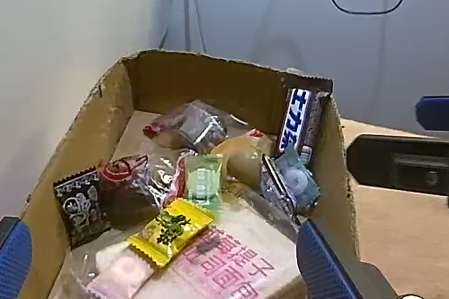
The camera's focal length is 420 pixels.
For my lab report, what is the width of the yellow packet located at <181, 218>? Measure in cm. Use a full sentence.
A grasp on the yellow packet located at <181, 218> requires a jaw opening of about 2.3 cm.
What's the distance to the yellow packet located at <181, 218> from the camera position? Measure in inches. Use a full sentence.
The z-distance from the camera to the yellow packet located at <181, 218> is 8.9 in.
